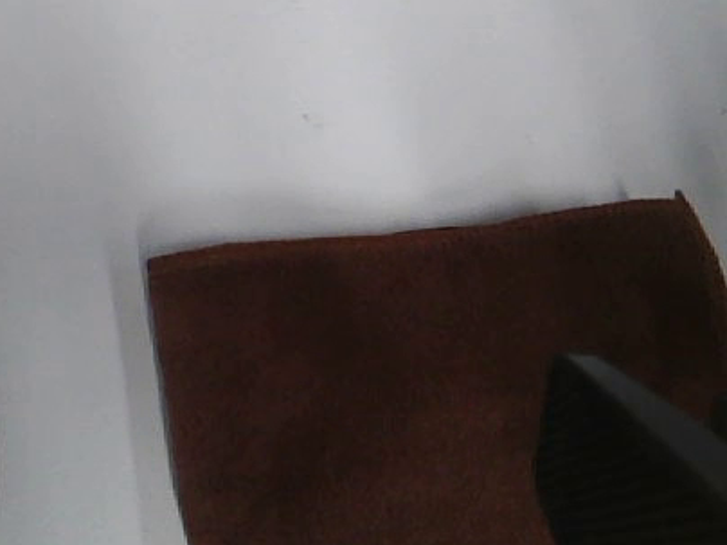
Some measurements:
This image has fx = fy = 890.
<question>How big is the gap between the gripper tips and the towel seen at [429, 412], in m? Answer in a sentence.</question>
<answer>The towel seen at [429, 412] is located 0.144m from the end effector's fingertips.</answer>
